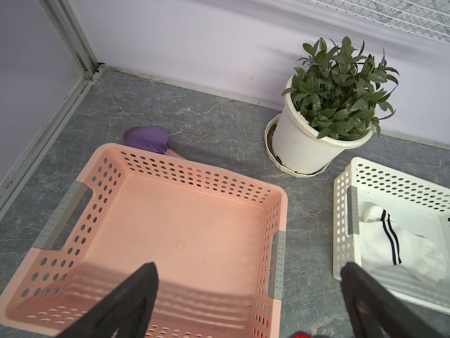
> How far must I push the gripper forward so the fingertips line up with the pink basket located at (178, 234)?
The pink basket located at (178, 234) is 0.178 m ahead.
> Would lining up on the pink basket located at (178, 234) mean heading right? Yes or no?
no
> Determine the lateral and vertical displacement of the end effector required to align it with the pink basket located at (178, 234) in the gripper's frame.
To line the gripper up with the pink basket located at (178, 234) in its own frame, it should move 0.115 m to the left and 0.155 m down.
